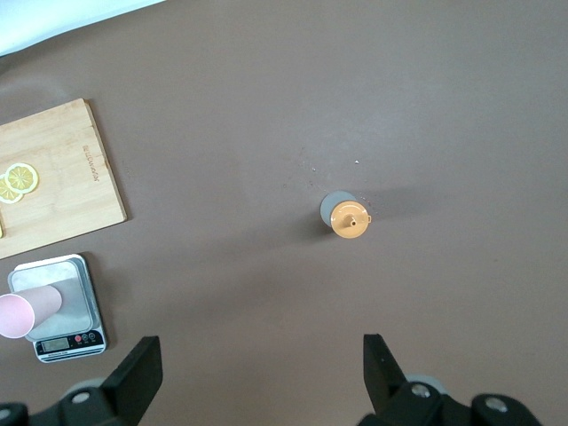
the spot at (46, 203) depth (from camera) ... 659 mm
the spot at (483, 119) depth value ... 607 mm
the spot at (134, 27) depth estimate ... 633 mm
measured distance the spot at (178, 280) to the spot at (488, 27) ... 729 mm
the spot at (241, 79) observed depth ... 629 mm
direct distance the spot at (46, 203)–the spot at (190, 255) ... 296 mm
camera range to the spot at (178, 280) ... 675 mm
